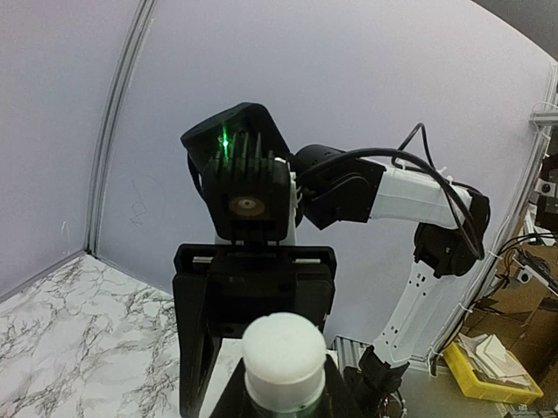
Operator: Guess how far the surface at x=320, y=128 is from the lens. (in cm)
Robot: It's about 61.1 cm away.
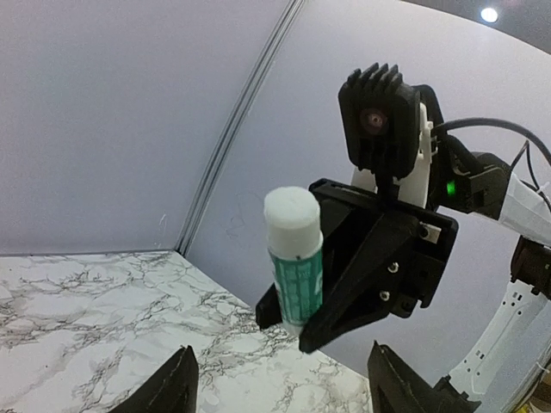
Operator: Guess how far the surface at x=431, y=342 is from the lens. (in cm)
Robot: It's about 56.2 cm away.
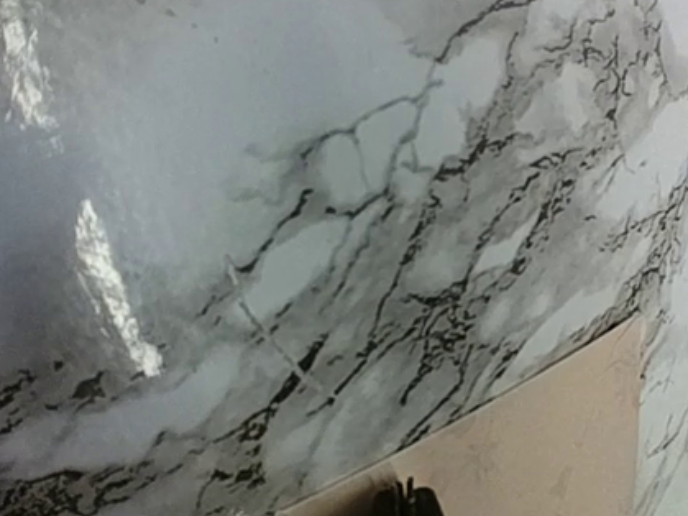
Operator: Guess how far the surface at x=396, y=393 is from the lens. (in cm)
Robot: It's about 9.8 cm away.
